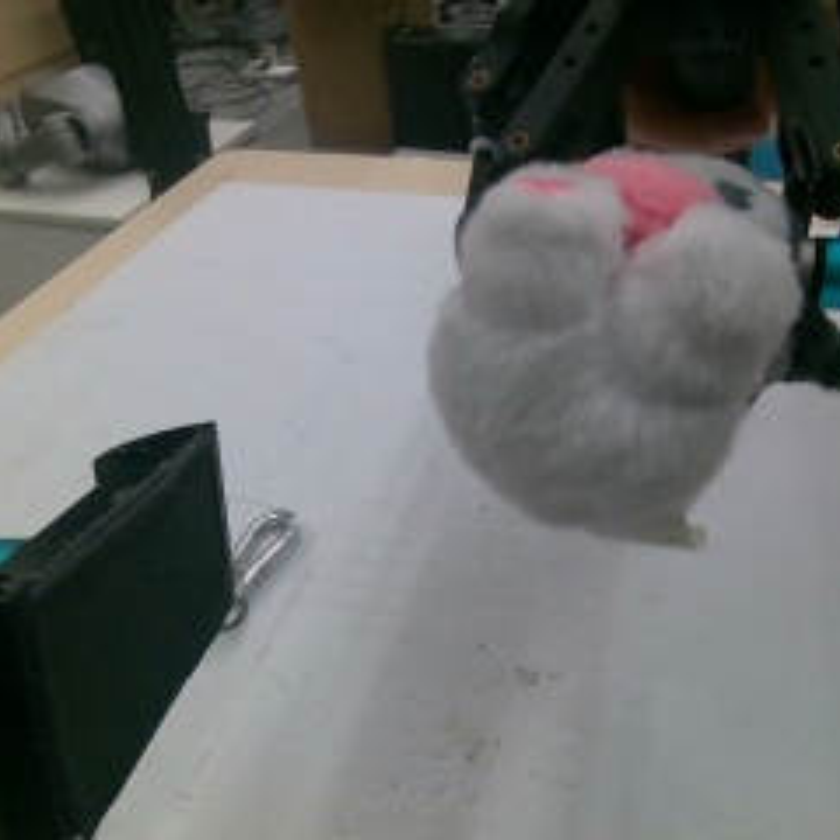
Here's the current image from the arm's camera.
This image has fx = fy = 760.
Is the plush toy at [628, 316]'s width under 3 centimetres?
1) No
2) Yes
1) No
